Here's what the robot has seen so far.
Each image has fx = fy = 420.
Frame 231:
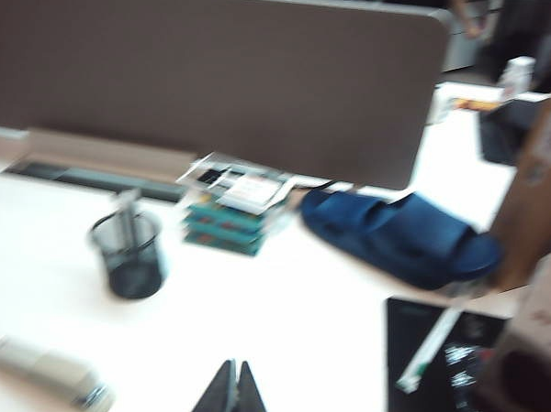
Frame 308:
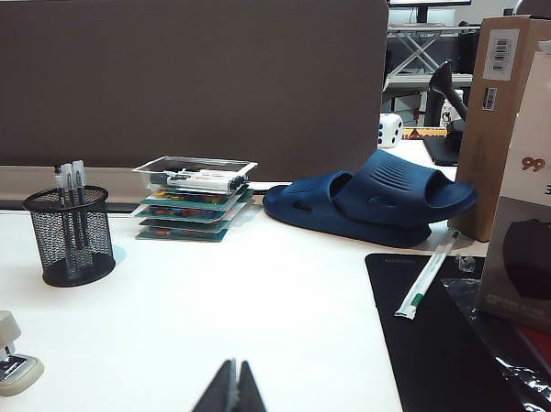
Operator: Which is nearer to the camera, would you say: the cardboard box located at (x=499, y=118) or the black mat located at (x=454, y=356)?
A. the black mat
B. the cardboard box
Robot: A.
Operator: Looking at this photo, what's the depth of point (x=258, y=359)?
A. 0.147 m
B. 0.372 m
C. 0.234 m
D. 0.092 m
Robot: B.
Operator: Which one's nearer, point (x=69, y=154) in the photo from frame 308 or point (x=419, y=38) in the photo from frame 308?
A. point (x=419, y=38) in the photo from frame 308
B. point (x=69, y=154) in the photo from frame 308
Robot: B.
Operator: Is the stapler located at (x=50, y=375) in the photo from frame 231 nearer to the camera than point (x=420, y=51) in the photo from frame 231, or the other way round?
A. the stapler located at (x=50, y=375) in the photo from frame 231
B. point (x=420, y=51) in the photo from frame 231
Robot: A.
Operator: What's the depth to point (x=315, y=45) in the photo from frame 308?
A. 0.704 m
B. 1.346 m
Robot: A.
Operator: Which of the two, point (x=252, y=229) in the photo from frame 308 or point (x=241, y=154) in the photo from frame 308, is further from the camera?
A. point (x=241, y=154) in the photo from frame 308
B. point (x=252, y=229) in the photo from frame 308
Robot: A.
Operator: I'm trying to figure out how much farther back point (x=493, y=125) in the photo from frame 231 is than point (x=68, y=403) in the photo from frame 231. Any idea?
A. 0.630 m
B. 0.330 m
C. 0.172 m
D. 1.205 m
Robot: A.
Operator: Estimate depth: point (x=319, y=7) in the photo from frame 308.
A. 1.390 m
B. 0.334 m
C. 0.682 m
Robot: C.
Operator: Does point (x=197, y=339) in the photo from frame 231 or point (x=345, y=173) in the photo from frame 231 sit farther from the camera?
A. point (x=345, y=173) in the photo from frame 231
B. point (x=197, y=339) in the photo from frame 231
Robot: A.
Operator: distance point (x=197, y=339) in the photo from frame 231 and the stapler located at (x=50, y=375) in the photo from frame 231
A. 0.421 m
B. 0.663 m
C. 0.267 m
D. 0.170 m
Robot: D.
